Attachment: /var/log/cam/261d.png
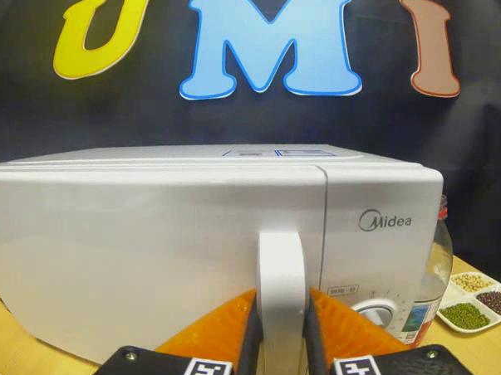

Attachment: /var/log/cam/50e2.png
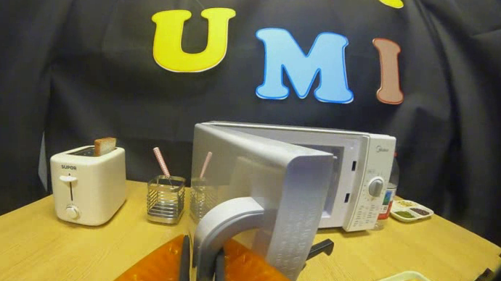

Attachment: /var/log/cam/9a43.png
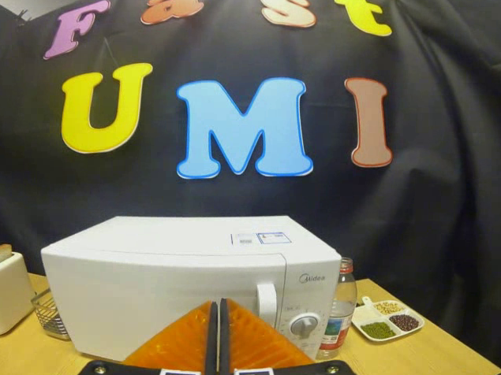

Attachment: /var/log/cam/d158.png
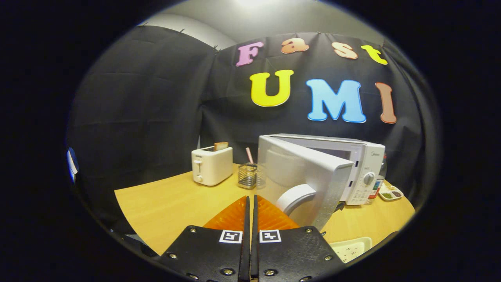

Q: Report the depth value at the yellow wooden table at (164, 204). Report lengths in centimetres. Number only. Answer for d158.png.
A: 29.1
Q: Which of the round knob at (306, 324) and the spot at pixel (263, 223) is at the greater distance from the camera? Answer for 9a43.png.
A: spot at pixel (263, 223)
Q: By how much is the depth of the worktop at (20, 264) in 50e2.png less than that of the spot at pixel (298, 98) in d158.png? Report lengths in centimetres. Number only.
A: 49.2
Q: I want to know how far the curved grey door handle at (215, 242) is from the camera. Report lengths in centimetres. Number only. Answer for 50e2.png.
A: 11.5
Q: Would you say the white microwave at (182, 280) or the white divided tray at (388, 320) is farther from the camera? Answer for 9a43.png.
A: white divided tray
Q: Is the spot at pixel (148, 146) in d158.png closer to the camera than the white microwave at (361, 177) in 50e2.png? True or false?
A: False
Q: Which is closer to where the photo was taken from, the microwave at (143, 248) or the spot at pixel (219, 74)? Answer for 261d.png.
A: microwave at (143, 248)
